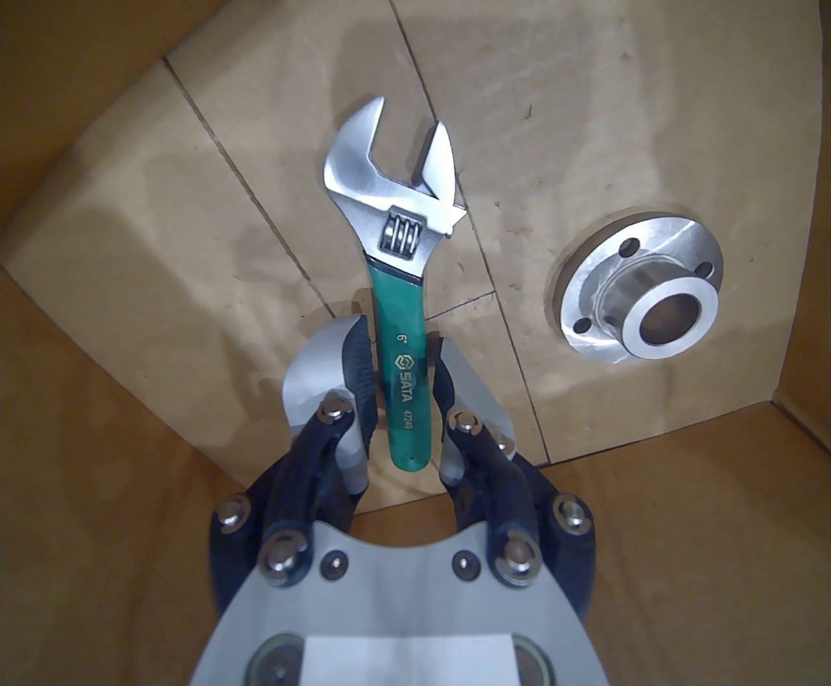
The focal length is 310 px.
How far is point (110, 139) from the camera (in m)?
0.093
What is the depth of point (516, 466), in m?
0.083
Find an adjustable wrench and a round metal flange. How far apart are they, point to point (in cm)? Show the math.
Adjustable wrench: pixel (396, 260), depth ≈ 10.8 cm
Round metal flange: pixel (639, 288), depth ≈ 9.4 cm
Gap in the image plane ≈ 7.7 cm
Depth gap = 10.8 - 9.4 = 1.4 cm
Distance = √(gap in the image plane² + depth gap²) = √(7.7² + 1.4²) = 7.8 cm
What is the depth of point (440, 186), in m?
0.096
